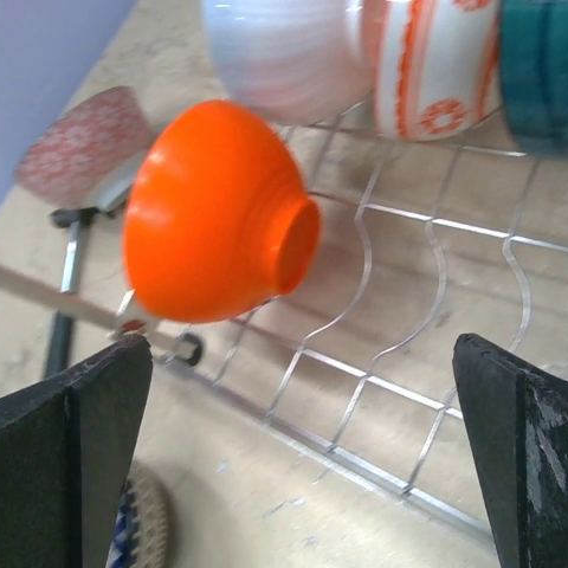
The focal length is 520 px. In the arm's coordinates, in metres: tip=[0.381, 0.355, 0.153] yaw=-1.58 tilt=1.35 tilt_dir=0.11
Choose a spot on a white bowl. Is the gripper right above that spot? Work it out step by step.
White bowl: at (292, 65)
Spot straight below the gripper: (432, 421)
Error right in the image ≈ -0.019 m
Error up in the image ≈ 0.147 m
Image right, in the arm's axes = (cos(yaw), sin(yaw)) = (cos(-1.58), sin(-1.58)) = (-0.009, -1.000)
Image up, in the arm's axes = (-sin(yaw), cos(yaw)) = (1.000, -0.009)
Move = error right · image right + error up · image up = -0.019 · (-0.009, -1.000) + 0.147 · (1.000, -0.009) = (0.147, 0.018) m
Goal = tip + move = (0.381, 0.355) + (0.147, 0.018) = (0.528, 0.373) m
Length of the move = √(0.147² + 0.018²) = 0.148 m
Lined up (within 0.02 m)? 0.148 ≥ 0.02, so no
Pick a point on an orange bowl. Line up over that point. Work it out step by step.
Orange bowl: at (223, 221)
Spot straight below the gripper: (432, 421)
Error right in the image ≈ -0.048 m
Error up in the image ≈ 0.067 m
Image right, in the arm's axes = (cos(yaw), sin(yaw)) = (cos(-1.58), sin(-1.58)) = (-0.009, -1.000)
Image up, in the arm's axes = (-sin(yaw), cos(yaw)) = (1.000, -0.009)
Move = error right · image right + error up · image up = -0.048 · (-0.009, -1.000) + 0.067 · (1.000, -0.009) = (0.067, 0.047) m
Goal = tip + move = (0.381, 0.355) + (0.067, 0.047) = (0.448, 0.402) m
Length of the move = √(0.067² + 0.047²) = 0.082 m
Lined up before the move (within 0.02 m)? 0.082 ≥ 0.02, so no
